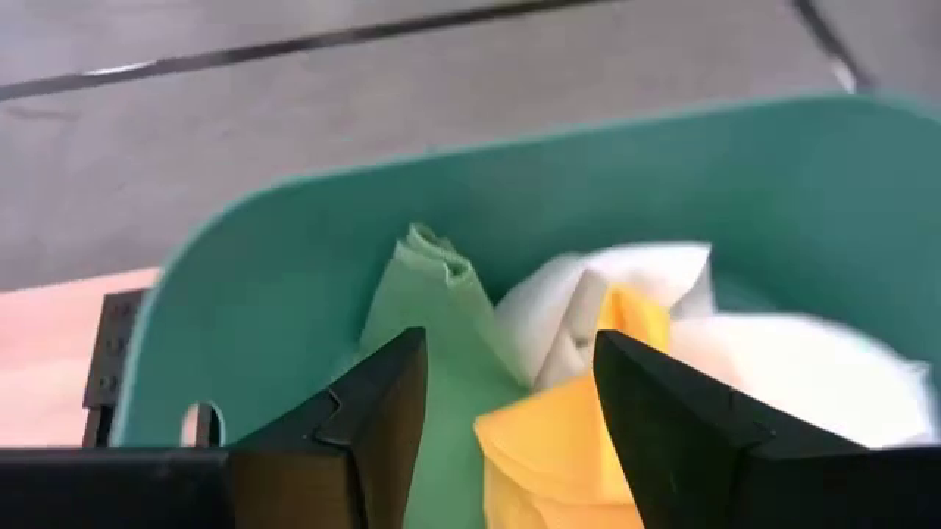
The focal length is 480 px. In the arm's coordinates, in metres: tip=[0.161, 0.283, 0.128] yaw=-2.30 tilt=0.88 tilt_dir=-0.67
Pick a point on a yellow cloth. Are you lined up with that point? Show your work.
Yellow cloth: pixel (568, 441)
Spot straight below the gripper: (516, 420)
Gap right in the picture ≈ 0.017 m
Gap up in the picture ≈ -0.009 m
Picture right, in the arm's axes = (cos(yaw), sin(yaw)) = (cos(-2.30), sin(-2.30)) = (-0.666, -0.746)
Picture up, in the arm's axes = (-sin(yaw), cos(yaw)) = (0.746, -0.666)
Move = gap right × picture right + gap up × picture up = 0.017 × (-0.666, -0.746) + (-0.009) × (0.746, -0.666) = (-0.018, -0.007) m
Target = tip + move = (0.161, 0.283) + (-0.018, -0.007) = (0.143, 0.276) m
Length of the move = √((-0.018)² + (-0.007)²) = 0.019 m
Lined up (within 0.02 m)? 0.019 < 0.02, so yes
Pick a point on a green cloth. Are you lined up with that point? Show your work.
Green cloth: pixel (428, 315)
Spot straight below the gripper: (516, 420)
Gap right in the picture ≈ -0.033 m
Gap up in the picture ≈ 0.043 m
Picture right, in the arm's axes = (cos(yaw), sin(yaw)) = (cos(-2.30), sin(-2.30)) = (-0.666, -0.746)
Picture up, in the arm's axes = (-sin(yaw), cos(yaw)) = (0.746, -0.666)
Move = gap right × picture right + gap up × picture up = -0.033 × (-0.666, -0.746) + 0.043 × (0.746, -0.666) = (0.054, -0.004) m
Target = tip + move = (0.161, 0.283) + (0.054, -0.004) = (0.215, 0.279) m
Length of the move = √(0.054² + (-0.004)²) = 0.054 m
Lined up (within 0.02 m)? 0.054 ≥ 0.02, so no
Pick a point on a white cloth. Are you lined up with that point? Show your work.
White cloth: pixel (665, 265)
Spot straight below the gripper: (516, 420)
Gap right in the picture ≈ 0.057 m
Gap up in the picture ≈ 0.053 m
Picture right, in the arm's axes = (cos(yaw), sin(yaw)) = (cos(-2.30), sin(-2.30)) = (-0.666, -0.746)
Picture up, in the arm's axes = (-sin(yaw), cos(yaw)) = (0.746, -0.666)
Move = gap right × picture right + gap up × picture up = 0.057 × (-0.666, -0.746) + 0.053 × (0.746, -0.666) = (0.002, -0.078) m
Target = tip + move = (0.161, 0.283) + (0.002, -0.078) = (0.163, 0.205) m
Length of the move = √(0.002² + (-0.078)²) = 0.078 m
Lined up (within 0.02 m)? 0.078 ≥ 0.02, so no
